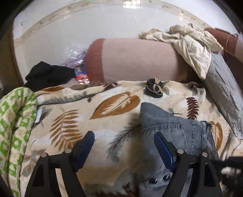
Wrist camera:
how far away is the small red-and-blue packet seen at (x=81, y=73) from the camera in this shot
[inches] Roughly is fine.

17 in

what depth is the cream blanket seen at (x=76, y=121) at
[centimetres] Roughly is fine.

26 cm

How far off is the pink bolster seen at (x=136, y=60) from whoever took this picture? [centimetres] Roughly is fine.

39 cm

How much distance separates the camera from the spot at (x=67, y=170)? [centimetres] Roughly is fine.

5 cm

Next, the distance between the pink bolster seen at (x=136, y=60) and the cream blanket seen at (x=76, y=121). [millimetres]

359 mm

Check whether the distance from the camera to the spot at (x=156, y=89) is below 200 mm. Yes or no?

no

